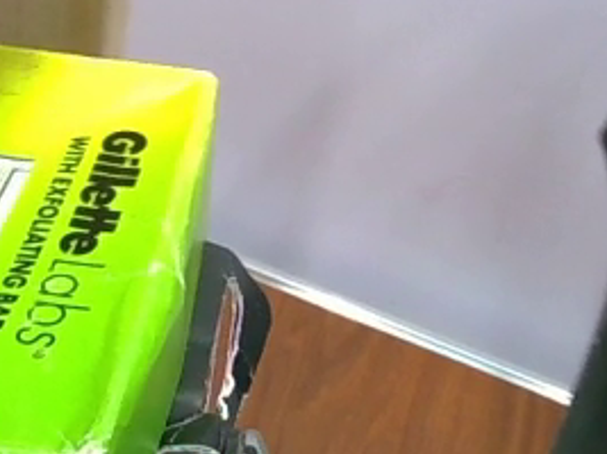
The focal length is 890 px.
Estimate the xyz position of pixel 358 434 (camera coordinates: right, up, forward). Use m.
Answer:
(0.030, -0.116, 0.488)

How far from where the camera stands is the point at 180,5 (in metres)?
0.558

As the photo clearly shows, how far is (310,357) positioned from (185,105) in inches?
15.46

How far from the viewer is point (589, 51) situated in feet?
1.634

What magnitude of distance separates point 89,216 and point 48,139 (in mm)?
19

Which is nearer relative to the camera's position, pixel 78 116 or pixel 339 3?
pixel 78 116

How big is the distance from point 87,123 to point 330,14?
41.0cm

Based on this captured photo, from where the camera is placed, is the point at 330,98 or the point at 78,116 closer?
the point at 78,116

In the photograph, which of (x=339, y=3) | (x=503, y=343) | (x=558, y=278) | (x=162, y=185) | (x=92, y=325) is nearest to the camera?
(x=92, y=325)

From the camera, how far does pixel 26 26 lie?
209 mm

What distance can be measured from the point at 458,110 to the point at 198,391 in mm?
432

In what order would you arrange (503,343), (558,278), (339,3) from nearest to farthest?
1. (339,3)
2. (558,278)
3. (503,343)

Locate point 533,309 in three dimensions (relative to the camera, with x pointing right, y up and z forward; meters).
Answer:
(0.152, -0.056, 0.593)

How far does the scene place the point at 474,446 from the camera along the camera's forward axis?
50.3 cm

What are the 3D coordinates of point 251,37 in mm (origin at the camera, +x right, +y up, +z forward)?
(-33, 115, 554)

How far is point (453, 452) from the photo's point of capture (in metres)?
0.494

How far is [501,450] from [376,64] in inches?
9.37

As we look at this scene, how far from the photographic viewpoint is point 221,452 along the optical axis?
11.4cm

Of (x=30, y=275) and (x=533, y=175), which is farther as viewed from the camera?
(x=533, y=175)

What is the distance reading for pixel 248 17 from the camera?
54.8 centimetres

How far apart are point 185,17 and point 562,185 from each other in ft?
0.831

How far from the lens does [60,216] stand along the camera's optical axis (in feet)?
0.397

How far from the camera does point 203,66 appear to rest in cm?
57.4
